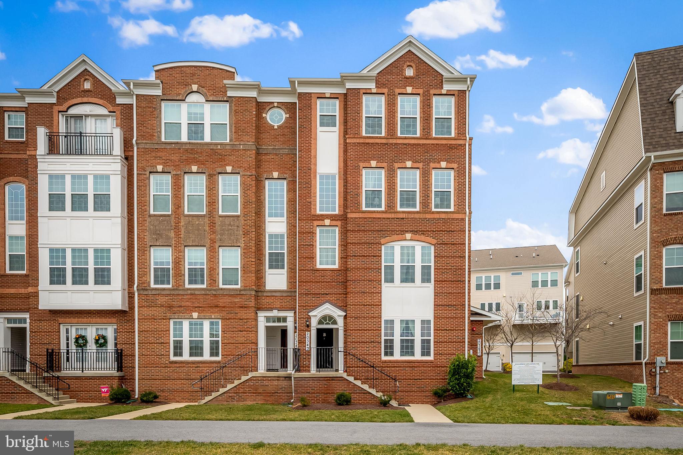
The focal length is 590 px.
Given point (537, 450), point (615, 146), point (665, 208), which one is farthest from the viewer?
point (615, 146)

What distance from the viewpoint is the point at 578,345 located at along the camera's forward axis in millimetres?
36844

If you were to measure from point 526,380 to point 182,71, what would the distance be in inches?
762

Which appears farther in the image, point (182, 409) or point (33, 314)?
point (33, 314)

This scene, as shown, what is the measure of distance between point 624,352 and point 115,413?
21550 mm

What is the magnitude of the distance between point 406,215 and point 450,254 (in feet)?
8.25

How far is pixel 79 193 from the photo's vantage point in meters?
25.4

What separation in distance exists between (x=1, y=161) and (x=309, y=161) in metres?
14.1

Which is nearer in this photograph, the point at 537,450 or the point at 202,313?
the point at 537,450

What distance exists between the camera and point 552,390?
23.0 meters

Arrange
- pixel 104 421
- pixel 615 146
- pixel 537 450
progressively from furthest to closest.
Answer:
pixel 615 146
pixel 104 421
pixel 537 450

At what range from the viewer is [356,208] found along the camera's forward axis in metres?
25.4

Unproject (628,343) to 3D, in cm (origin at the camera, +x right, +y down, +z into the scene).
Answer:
(1272, 512, 2608)

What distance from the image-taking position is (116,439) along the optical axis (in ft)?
47.3

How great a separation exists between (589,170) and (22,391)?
31.4 metres

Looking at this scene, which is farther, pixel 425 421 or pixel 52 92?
pixel 52 92

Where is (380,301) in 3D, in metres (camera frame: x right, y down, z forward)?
(1.64, 3.14, 25.05)

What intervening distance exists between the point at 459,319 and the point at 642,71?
13337 millimetres

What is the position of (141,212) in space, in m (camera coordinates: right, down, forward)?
(-8.75, -0.66, 25.73)

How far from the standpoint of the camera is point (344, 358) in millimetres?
24828

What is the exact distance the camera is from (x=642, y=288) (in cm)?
2433

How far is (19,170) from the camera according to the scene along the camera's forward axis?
2669 cm

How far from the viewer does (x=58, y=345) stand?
83.7 feet
